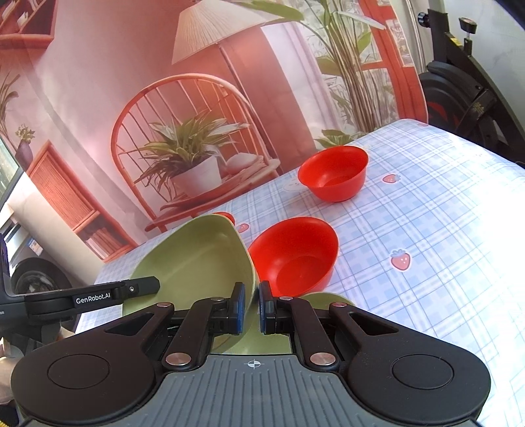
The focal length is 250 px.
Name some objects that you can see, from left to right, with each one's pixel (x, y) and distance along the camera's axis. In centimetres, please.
red bowl: [297, 256], 31.7 cm
red bowl: [338, 173], 39.8 cm

